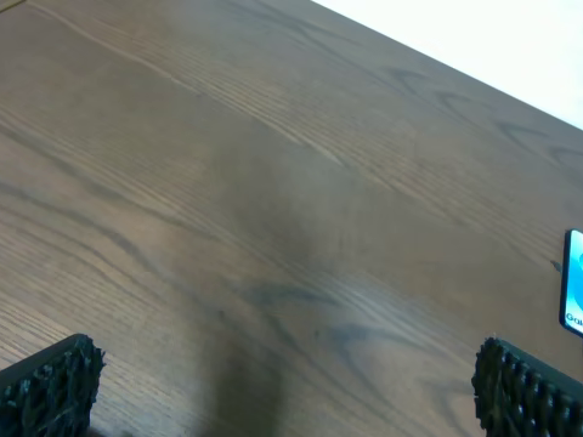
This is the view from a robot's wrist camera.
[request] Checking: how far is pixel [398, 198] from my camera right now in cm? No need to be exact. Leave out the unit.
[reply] 51
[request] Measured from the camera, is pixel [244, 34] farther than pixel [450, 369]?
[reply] Yes
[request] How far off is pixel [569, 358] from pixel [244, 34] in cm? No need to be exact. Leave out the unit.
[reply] 63
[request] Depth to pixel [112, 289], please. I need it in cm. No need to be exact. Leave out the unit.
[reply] 37
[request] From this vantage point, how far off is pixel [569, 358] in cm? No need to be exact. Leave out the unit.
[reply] 44
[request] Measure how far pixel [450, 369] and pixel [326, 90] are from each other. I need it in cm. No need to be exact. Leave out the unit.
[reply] 42
